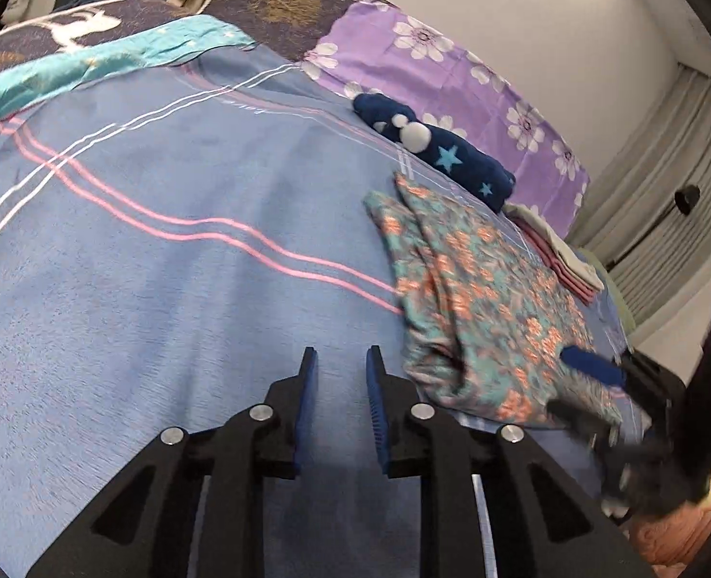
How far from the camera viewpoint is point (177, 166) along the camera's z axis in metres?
0.178

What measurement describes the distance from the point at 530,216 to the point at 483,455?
2.207 ft

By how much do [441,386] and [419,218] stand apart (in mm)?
154

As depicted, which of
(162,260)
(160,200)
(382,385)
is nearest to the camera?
(382,385)

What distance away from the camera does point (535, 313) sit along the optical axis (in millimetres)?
274

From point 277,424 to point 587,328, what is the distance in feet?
1.998

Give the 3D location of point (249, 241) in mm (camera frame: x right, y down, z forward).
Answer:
(-59, -26, 158)

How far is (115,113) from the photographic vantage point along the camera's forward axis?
0.170m

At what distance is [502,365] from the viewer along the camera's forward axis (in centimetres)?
16.6

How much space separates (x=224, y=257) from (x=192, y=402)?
77 millimetres

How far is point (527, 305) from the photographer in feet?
0.903

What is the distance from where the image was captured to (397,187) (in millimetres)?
308

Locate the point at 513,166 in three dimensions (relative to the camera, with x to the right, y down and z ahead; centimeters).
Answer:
(68.5, -52.1, 107.9)

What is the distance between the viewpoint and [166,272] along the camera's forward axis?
123mm

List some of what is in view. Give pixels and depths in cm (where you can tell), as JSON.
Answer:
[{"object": "teal blanket", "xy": [82, 73]}, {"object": "blue striped bedsheet", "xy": [177, 281], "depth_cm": 12.3}, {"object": "purple flowered pillow", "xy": [443, 73], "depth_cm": 89.0}]

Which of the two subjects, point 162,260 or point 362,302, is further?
point 362,302

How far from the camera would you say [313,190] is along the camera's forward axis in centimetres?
22.6

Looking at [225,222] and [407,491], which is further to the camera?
[225,222]
